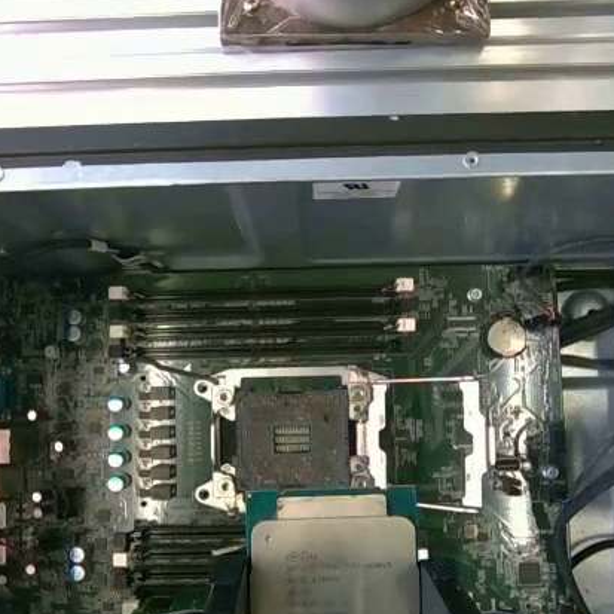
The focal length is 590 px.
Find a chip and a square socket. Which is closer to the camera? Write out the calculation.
Chip: pixel (333, 593), depth ≈ 15.2 cm
Square socket: pixel (289, 439), depth ≈ 30.8 cm
Compare the depths: 15.2 < 30.8
Closer: chip
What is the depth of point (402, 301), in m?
0.300
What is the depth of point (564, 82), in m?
0.336
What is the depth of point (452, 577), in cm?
13.9
